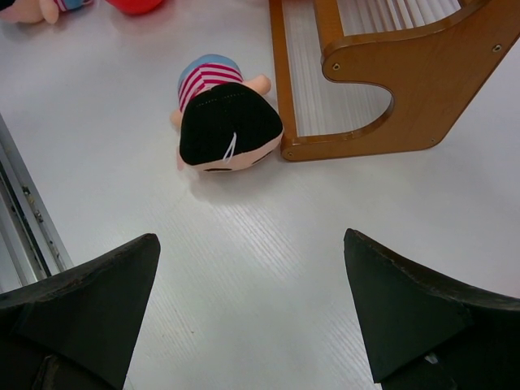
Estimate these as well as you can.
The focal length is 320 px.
The distance from the fingertips to the small doll near <223, 122> is 20.4 centimetres.
